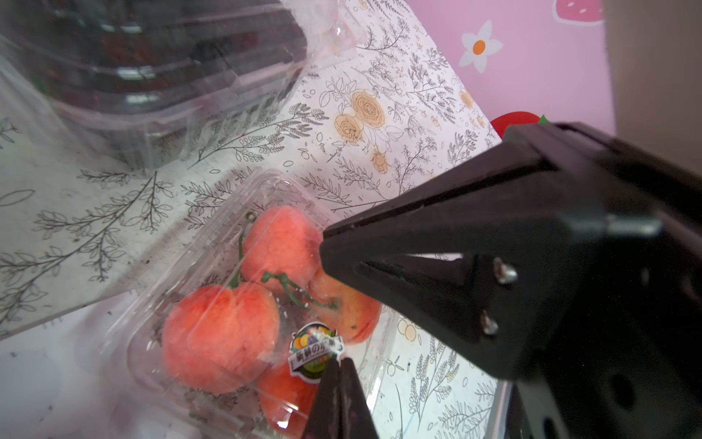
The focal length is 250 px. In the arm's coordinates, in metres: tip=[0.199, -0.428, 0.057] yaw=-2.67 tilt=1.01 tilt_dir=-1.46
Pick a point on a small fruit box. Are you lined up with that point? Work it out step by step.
Small fruit box: at (243, 304)
Where the gripper would land if lowered vertically: (302, 362)
Offset right in the picture ≈ -0.038 m
Offset up in the picture ≈ 0.020 m
Picture right, in the arm's axes = (cos(yaw), sin(yaw)) = (cos(-2.67), sin(-2.67)) = (-0.891, -0.454)
Picture up, in the arm's axes = (-sin(yaw), cos(yaw)) = (0.454, -0.891)
Move = offset right * picture right + offset up * picture up = -0.038 * (-0.891, -0.454) + 0.020 * (0.454, -0.891) = (0.043, -0.001) m
Target = tip + move = (0.199, -0.428) + (0.043, -0.001) = (0.242, -0.429) m
Length of the move = sqrt(0.043^2 + (-0.001)^2) = 0.043 m
Lined up (within 0.02 m)? 0.043 >= 0.02, so no
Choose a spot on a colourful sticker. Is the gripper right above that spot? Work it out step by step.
Colourful sticker: at (315, 352)
Where the gripper would land if lowered vertically: (302, 362)
Offset right in the picture ≈ -0.011 m, after correcting for the viewing angle (in raw pixels, the point is right of the landing spot)
Offset up in the picture ≈ 0.005 m
Picture right, in the arm's axes = (cos(yaw), sin(yaw)) = (cos(-2.67), sin(-2.67)) = (-0.891, -0.454)
Picture up, in the arm's axes = (-sin(yaw), cos(yaw)) = (0.454, -0.891)
Move = offset right * picture right + offset up * picture up = -0.011 * (-0.891, -0.454) + 0.005 * (0.454, -0.891) = (0.012, 0.001) m
Target = tip + move = (0.199, -0.428) + (0.012, 0.001) = (0.211, -0.427) m
Length of the move = sqrt(0.012^2 + 0.001^2) = 0.012 m
Lined up (within 0.02 m)? 0.012 < 0.02, so yes
